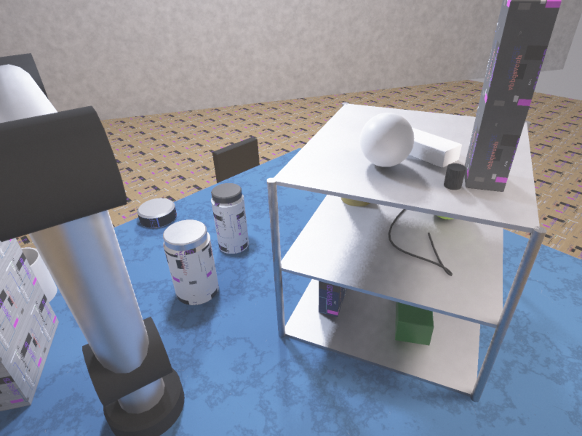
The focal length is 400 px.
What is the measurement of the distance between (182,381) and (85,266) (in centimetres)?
33.4

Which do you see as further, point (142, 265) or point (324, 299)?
point (142, 265)

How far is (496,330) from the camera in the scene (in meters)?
0.477

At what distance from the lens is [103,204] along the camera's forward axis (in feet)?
0.949

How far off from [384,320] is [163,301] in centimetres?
39.1

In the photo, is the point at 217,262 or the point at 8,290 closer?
the point at 8,290

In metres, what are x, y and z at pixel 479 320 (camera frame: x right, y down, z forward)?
(0.226, 0.124, 0.483)

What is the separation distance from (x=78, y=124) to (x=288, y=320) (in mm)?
488

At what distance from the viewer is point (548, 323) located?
0.660m

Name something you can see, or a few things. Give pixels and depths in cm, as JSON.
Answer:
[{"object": "cap", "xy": [454, 176], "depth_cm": 45.5}, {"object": "ball", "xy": [387, 139], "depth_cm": 47.3}, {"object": "jar", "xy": [230, 218], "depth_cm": 77.9}]

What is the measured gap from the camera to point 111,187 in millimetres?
281

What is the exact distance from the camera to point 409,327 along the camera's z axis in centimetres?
61.0

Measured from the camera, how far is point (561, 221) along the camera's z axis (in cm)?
221.6

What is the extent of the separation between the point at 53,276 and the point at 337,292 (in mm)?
417

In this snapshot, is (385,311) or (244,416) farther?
(385,311)

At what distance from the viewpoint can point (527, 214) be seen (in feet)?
1.369

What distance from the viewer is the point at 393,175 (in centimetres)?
49.7

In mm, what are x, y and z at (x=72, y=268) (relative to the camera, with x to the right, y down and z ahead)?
(-175, 41, 323)
